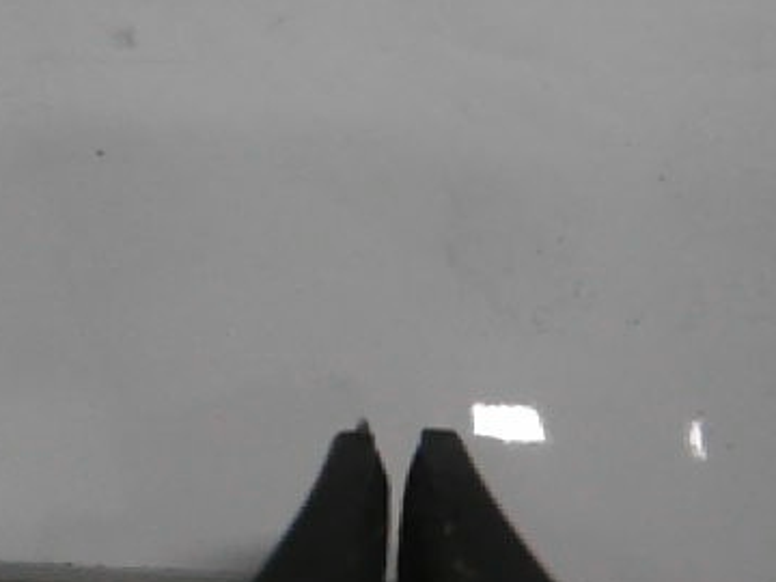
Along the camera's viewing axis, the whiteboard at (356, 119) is 16.6 centimeters out.
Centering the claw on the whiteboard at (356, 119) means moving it 0.5 centimeters to the left and 2.6 centimeters up.
